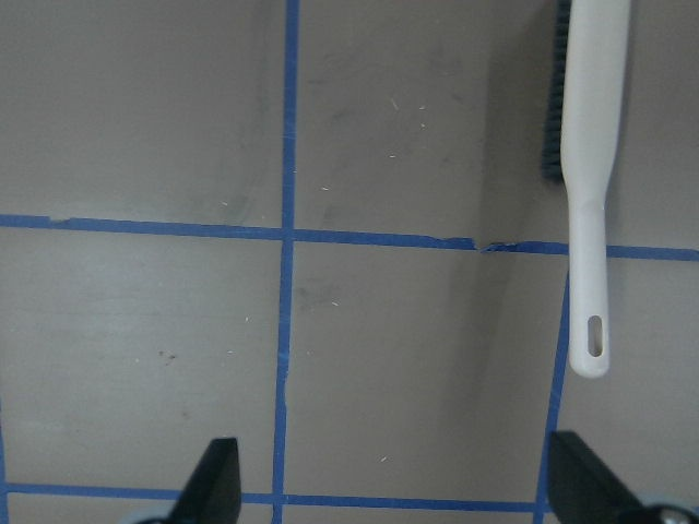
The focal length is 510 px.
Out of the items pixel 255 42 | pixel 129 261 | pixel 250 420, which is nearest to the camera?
pixel 255 42

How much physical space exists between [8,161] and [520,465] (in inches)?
19.61

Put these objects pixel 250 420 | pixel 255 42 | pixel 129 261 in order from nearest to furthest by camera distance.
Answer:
pixel 255 42, pixel 129 261, pixel 250 420

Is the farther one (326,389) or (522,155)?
(326,389)

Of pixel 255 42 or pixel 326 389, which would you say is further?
pixel 326 389

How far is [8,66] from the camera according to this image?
1.252ft

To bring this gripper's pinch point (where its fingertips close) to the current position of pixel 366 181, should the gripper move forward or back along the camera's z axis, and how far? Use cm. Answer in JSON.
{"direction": "forward", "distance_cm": 24.3}

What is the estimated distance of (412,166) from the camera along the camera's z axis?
402 millimetres

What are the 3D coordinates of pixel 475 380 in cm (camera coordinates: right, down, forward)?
(10.7, 10.1, 43.7)

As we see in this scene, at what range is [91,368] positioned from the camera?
427 millimetres

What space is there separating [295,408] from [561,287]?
0.815 ft

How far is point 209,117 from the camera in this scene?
1.285 feet

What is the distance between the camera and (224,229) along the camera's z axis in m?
0.408

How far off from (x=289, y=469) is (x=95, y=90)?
352 millimetres

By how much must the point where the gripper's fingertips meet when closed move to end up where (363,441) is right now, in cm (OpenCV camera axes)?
(-0.2, 9.9, 28.5)

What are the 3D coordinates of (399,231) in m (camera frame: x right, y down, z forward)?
(0.039, -0.026, 0.411)

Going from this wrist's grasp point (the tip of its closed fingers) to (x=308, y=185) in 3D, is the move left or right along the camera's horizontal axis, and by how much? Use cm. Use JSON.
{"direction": "left", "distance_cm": 4.6}

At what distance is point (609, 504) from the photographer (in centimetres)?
11.0

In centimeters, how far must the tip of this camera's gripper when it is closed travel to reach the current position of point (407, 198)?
27.2

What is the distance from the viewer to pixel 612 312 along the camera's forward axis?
42.9 cm

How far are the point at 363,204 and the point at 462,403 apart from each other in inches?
7.61

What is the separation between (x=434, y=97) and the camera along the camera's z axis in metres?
0.393

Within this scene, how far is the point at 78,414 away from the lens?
17.10 inches

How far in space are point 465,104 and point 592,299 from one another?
174 mm

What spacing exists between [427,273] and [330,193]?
10.3 cm

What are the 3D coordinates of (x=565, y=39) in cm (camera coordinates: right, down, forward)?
(16.2, -17.0, 38.3)

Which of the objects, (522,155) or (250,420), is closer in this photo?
(522,155)
